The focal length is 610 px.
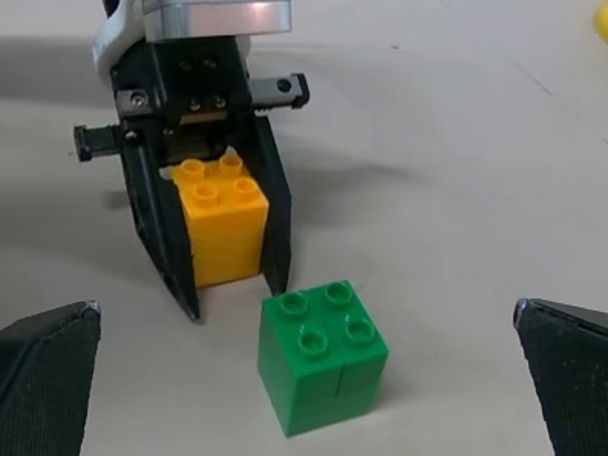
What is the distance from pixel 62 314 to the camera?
0.087 meters

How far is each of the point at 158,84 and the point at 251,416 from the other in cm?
12.0

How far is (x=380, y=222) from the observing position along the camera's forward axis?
0.273m

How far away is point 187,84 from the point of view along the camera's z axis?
22.0 centimetres

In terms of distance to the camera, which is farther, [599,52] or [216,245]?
[599,52]

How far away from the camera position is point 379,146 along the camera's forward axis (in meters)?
0.315

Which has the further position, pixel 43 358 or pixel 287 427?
pixel 287 427

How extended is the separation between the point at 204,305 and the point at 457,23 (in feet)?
1.019

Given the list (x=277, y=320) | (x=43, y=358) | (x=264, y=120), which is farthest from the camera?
(x=264, y=120)

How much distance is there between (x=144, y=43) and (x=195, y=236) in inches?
2.89

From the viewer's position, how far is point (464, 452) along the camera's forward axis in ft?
0.641

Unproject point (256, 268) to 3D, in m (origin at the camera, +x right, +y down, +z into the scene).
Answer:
(-0.019, 0.016, 0.239)

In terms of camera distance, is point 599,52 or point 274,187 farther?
point 599,52

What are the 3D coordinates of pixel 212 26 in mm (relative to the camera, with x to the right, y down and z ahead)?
(-28, -61, 184)

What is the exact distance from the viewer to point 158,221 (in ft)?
0.704

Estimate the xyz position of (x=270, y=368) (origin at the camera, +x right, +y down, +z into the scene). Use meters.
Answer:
(-0.011, 0.045, 0.194)

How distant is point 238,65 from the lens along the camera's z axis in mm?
235

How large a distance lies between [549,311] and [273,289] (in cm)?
14.6

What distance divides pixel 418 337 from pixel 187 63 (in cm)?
13.3

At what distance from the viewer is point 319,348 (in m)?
0.179

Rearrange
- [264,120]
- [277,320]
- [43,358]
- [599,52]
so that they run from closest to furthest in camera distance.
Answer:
1. [43,358]
2. [277,320]
3. [264,120]
4. [599,52]

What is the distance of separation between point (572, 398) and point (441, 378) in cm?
13.2

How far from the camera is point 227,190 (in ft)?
0.737
